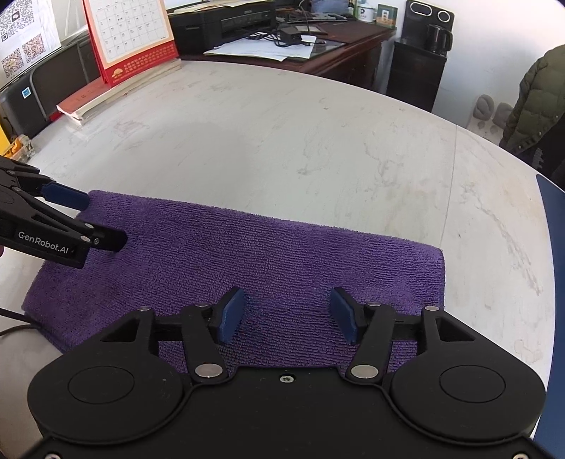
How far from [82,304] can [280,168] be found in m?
0.215

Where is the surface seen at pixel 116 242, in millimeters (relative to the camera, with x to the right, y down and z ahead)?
(-125, 10, 166)

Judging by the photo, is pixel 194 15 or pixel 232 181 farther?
pixel 194 15

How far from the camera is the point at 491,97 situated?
1125 mm

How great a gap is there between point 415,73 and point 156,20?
134.1 centimetres

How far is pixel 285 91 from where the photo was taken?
36.0 centimetres

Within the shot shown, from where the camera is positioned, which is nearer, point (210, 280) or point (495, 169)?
point (210, 280)

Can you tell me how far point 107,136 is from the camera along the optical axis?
1.024ft

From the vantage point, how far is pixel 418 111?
13.20 inches

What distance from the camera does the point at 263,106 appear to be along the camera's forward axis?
33.0cm

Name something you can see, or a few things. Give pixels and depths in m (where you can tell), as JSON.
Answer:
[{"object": "green padded jacket", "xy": [536, 105]}, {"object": "printer", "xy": [226, 25], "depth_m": 0.588}, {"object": "towel", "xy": [247, 247], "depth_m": 0.165}]

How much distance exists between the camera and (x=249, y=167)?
251 mm

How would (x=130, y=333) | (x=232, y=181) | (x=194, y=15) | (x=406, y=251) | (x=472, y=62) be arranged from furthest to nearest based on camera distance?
(x=472, y=62) → (x=194, y=15) → (x=232, y=181) → (x=406, y=251) → (x=130, y=333)

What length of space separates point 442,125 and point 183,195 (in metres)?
0.356

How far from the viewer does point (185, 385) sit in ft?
0.165

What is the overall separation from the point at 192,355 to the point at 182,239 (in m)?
0.122

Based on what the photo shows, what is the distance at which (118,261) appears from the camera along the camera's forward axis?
0.545 ft

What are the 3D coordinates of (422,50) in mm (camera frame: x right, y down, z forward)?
(734, -959, 1027)
